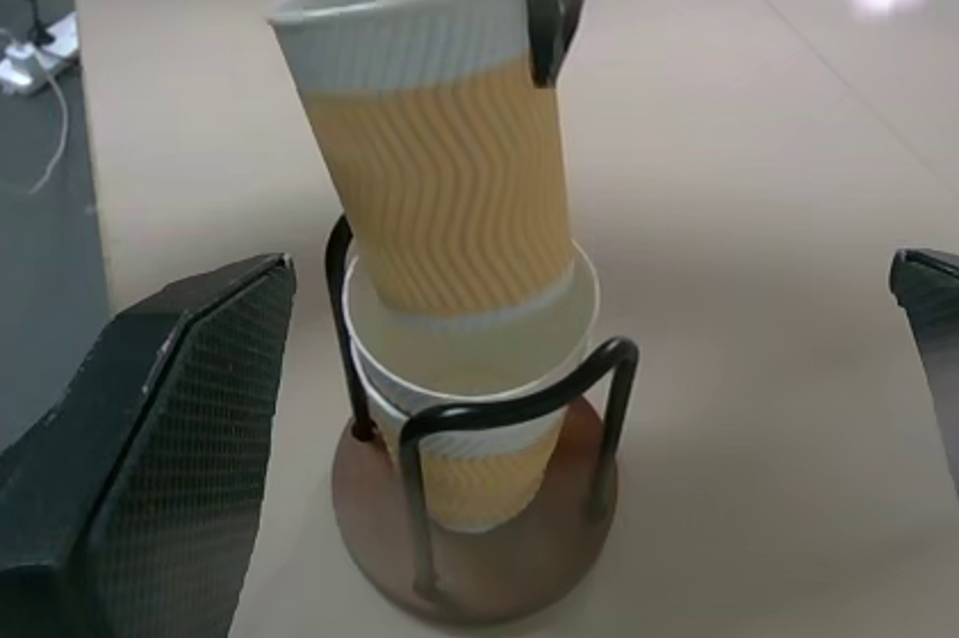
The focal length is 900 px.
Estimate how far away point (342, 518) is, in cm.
32.0
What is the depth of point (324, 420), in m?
0.346
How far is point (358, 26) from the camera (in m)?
0.186
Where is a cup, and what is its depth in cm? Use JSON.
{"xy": [438, 135], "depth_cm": 20.1}
